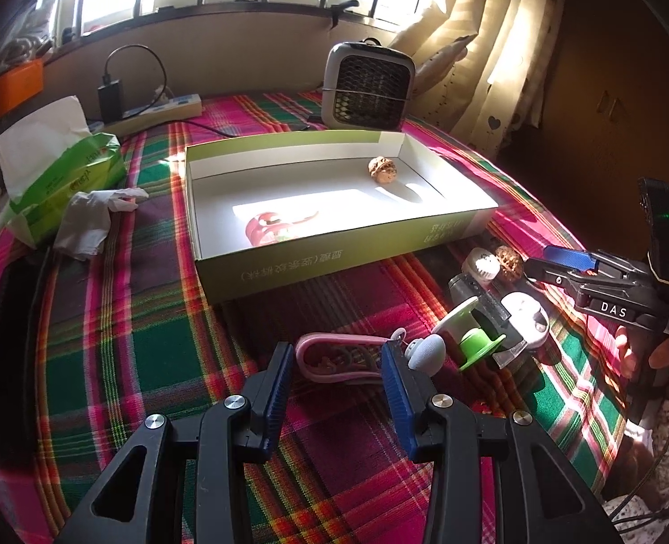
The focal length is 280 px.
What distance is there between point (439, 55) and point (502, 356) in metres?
0.65

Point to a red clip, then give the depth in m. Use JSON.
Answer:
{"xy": [266, 229], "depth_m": 0.160}

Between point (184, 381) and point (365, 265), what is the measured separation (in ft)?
0.44

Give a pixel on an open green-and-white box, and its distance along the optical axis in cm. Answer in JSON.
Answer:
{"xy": [337, 261], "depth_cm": 16.5}

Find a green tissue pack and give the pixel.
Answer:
(65, 176)

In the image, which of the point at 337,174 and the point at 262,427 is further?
the point at 337,174

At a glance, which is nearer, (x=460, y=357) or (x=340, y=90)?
(x=460, y=357)

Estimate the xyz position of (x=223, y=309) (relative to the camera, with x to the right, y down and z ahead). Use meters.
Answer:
(-0.063, 0.021, 0.145)

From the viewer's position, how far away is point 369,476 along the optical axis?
0.325 feet

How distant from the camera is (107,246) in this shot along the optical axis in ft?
0.52

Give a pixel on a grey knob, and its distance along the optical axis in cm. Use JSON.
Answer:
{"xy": [427, 352], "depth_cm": 12.2}

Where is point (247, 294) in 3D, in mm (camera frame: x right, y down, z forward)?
(-49, 13, 149)

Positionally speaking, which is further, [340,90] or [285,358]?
[340,90]

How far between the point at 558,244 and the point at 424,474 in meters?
0.33

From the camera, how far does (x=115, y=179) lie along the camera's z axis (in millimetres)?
201

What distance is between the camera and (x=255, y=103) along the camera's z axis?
414 millimetres

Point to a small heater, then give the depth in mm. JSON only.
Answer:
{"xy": [367, 86], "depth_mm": 295}

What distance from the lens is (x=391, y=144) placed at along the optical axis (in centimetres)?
29.3

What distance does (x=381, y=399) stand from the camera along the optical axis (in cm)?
12.6

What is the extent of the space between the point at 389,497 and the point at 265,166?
0.27 m

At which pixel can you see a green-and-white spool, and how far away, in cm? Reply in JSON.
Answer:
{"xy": [471, 332], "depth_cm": 13.2}

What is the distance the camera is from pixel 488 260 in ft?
0.61

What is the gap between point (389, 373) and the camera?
98mm
